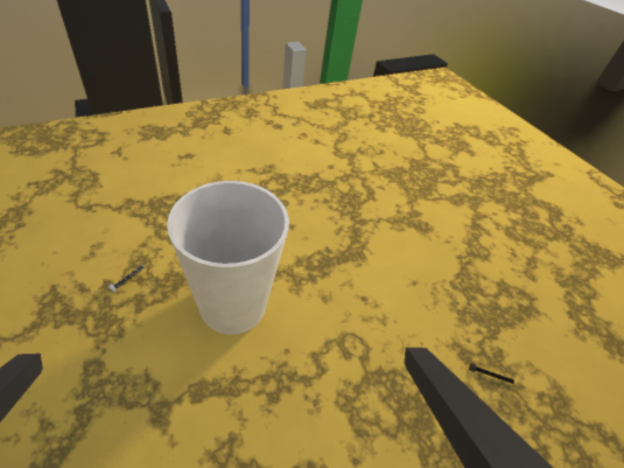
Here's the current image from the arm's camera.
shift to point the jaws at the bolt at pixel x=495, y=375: 20.4 cm to the right and 13.2 cm down
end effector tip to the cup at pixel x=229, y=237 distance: 23.4 cm
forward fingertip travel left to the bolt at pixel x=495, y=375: 17.3 cm
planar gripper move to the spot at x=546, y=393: 24.2 cm to the right and 14.4 cm down
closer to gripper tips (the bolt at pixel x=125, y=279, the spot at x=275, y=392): the spot at x=275, y=392
